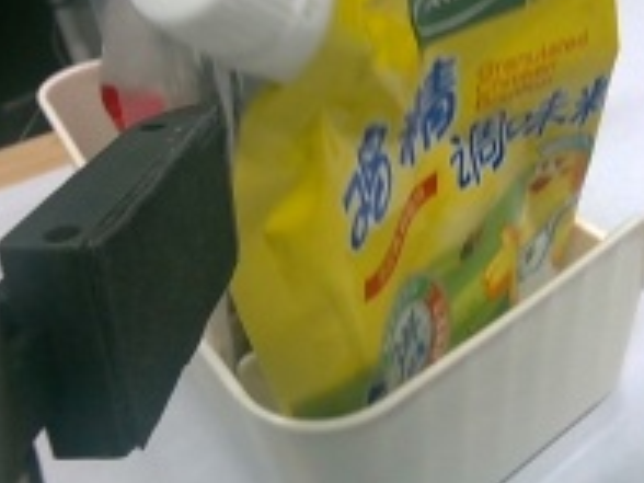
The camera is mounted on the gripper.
Looking at the yellow spout pouch at pixel <455, 96> and the spot at pixel <612, 198>, what sits nearer the lens is the yellow spout pouch at pixel <455, 96>.
Along the optical axis, the spot at pixel <37, 188> lies beyond the spot at pixel <330, 136> by 315 mm.
The yellow spout pouch at pixel <455, 96> and the spot at pixel <37, 188> sit about 343 mm from each other.
The spot at pixel <556, 474> has a depth from the camera of 236 mm.
